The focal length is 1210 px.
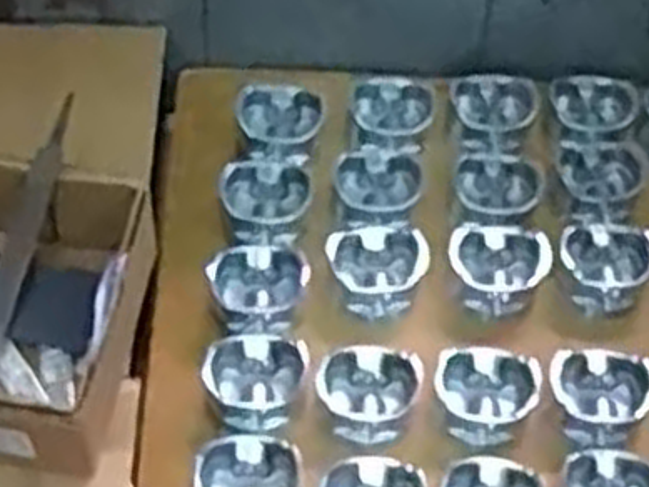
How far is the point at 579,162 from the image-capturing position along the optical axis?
40.80 inches

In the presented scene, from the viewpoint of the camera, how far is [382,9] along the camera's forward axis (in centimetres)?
107.6

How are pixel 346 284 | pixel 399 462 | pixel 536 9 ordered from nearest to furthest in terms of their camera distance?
pixel 399 462, pixel 346 284, pixel 536 9

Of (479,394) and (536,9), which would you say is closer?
(479,394)

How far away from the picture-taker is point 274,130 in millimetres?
1052

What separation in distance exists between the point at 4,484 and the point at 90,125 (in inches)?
13.00

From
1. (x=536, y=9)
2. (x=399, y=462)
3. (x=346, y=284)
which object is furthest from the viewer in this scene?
(x=536, y=9)

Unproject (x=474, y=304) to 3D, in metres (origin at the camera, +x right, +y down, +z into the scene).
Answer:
(0.121, 0.049, 0.968)

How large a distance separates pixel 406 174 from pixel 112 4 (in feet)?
0.993

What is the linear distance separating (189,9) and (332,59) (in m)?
0.140

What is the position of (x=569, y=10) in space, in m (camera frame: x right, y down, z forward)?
(0.219, -0.208, 1.076)

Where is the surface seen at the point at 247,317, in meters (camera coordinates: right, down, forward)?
(-0.060, 0.058, 0.942)

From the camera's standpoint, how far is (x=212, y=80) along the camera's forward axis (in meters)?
1.135

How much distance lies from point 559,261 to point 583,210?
0.056 meters

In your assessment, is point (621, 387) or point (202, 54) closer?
point (621, 387)

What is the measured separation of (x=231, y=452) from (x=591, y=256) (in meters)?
0.334

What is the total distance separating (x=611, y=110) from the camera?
3.516 feet

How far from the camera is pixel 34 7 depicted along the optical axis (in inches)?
42.46

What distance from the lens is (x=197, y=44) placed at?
1.109 meters

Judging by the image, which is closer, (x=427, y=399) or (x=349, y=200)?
(x=427, y=399)

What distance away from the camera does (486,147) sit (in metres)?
1.040

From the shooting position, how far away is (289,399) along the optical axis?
90.3 centimetres

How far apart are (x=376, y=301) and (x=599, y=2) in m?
0.348
